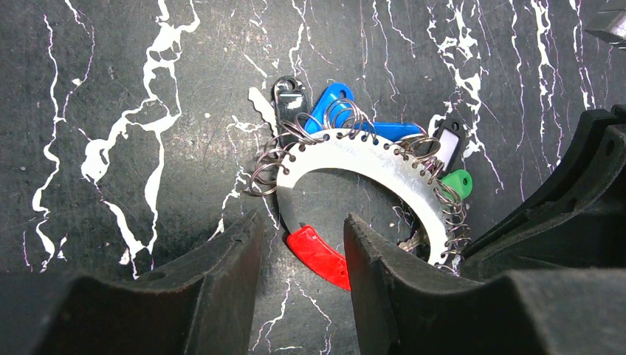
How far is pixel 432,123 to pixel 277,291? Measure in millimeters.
160 millimeters.
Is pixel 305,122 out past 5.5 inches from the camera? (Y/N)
Y.
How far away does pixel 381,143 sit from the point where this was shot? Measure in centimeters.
19.2 centimeters.
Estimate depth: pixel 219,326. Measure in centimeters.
7.6 centimeters.
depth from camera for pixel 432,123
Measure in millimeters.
234 millimeters.
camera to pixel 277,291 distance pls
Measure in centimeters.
18.5 centimeters.
